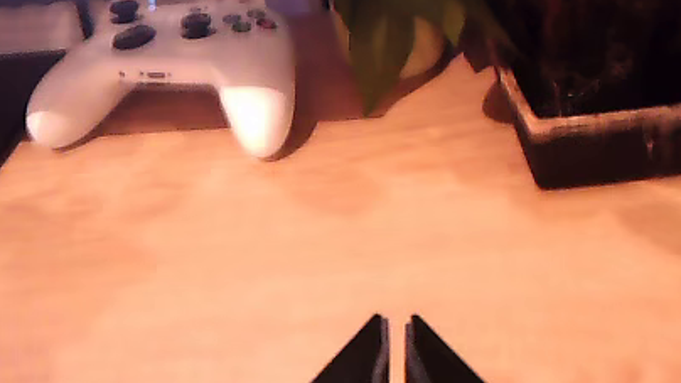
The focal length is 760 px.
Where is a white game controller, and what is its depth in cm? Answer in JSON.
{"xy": [169, 71], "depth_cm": 42.3}
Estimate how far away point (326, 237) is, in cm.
35.7
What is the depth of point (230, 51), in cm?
41.8
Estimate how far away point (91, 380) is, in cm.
31.2
